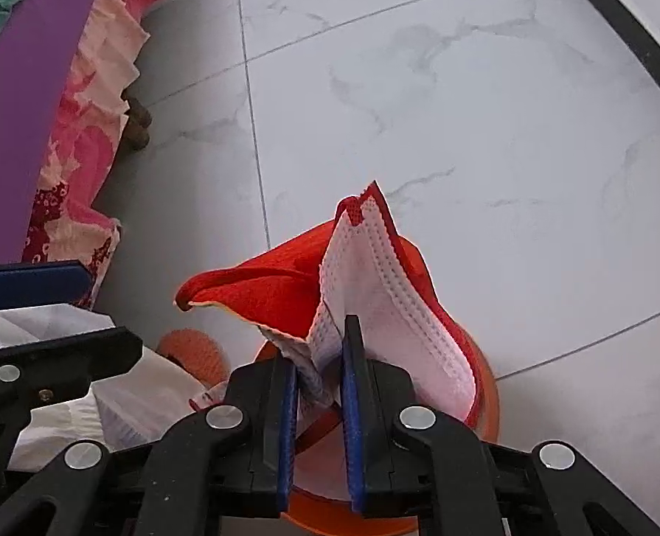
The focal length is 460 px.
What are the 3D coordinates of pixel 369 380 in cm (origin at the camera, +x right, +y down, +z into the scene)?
(0.8, 2.4, 9.6)

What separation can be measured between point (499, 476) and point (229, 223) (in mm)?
780

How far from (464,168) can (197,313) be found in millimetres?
516

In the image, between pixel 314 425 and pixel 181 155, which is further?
pixel 181 155

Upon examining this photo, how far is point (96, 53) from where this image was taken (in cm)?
71.4

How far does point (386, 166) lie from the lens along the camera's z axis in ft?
2.504

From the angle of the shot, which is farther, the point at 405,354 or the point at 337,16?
the point at 337,16

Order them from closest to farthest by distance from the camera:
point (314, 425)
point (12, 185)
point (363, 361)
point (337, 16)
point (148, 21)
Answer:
point (363, 361) → point (314, 425) → point (12, 185) → point (337, 16) → point (148, 21)

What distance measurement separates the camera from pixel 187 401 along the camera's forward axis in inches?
18.77

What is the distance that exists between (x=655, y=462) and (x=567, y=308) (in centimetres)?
27.9

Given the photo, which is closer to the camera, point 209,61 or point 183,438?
point 183,438

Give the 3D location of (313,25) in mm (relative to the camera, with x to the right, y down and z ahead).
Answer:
(-34, -558, 947)

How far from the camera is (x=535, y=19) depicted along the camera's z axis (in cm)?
78.1

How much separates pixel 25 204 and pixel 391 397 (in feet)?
1.914

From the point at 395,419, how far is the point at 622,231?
691 millimetres

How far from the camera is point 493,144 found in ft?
2.359

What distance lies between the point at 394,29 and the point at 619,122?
504mm

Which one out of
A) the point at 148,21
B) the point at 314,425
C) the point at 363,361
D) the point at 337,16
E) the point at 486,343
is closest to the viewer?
the point at 363,361

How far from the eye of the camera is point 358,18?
3.002 feet

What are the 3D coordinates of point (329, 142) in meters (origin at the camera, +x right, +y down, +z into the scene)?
(-0.001, -0.229, 0.814)

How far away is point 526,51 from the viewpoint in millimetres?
763

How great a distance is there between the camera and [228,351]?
0.724 m

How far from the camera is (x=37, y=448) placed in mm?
246
